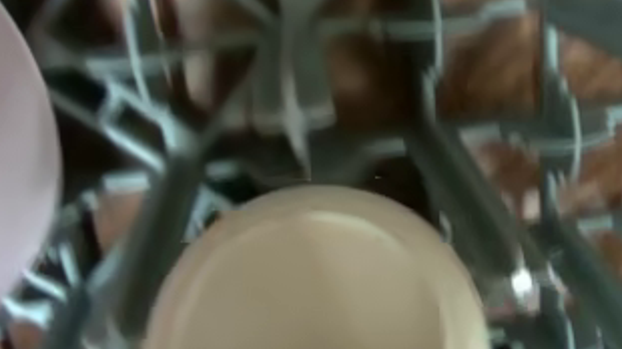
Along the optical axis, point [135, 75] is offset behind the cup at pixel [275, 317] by 0.070 meters.
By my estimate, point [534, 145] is 0.190 meters from the camera.
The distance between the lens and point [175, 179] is 0.178 meters.
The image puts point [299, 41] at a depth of 0.176 meters.
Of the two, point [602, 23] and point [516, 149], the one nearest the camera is point [602, 23].
